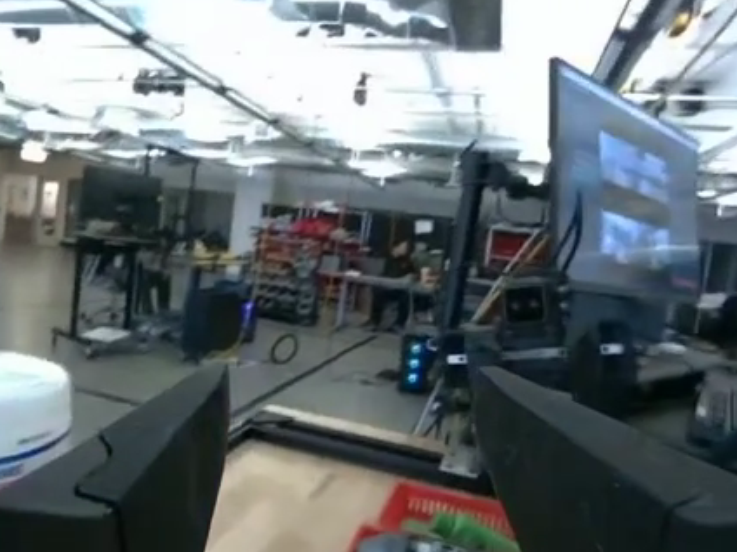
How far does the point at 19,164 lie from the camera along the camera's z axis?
4.06 metres

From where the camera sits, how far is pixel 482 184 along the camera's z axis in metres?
0.66

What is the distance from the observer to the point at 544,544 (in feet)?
0.28

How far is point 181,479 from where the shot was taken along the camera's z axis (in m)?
0.07

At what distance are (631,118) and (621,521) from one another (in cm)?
69.6

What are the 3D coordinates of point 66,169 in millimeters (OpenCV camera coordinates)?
(-2332, -830, 4114)

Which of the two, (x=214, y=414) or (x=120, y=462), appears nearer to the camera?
(x=120, y=462)

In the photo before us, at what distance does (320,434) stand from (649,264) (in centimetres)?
41.4

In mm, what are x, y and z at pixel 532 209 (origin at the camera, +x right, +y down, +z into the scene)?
(174, -72, 633)

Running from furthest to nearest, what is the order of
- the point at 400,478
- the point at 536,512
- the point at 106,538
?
1. the point at 400,478
2. the point at 536,512
3. the point at 106,538

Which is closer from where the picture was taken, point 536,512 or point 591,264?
point 536,512

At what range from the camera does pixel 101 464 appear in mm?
62

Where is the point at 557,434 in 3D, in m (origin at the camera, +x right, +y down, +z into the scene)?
(0.026, 0.022, 0.081)

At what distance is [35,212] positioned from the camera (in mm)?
4092

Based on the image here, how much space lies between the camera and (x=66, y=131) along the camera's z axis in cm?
407.3

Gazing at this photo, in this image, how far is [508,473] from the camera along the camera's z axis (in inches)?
3.73

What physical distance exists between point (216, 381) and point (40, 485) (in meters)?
0.04

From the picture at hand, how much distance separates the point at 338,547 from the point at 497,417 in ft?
1.32

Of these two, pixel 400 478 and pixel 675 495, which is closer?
pixel 675 495

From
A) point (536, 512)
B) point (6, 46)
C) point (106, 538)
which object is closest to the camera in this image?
point (106, 538)

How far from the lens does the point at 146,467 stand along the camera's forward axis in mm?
62

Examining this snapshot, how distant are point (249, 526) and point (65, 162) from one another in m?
4.42
